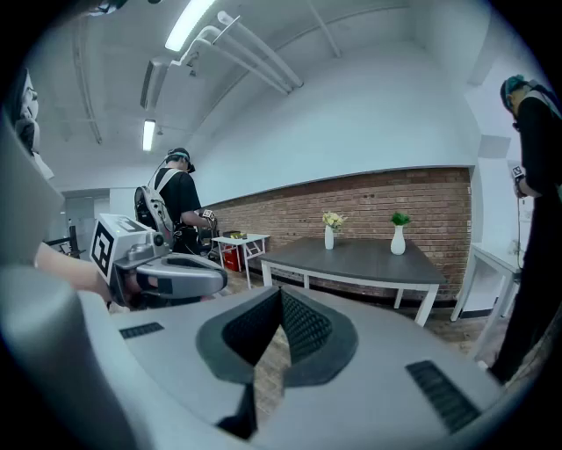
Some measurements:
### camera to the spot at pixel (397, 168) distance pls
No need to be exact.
0.9 meters

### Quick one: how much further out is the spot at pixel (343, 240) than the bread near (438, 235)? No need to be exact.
no bread in this image

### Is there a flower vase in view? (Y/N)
Y

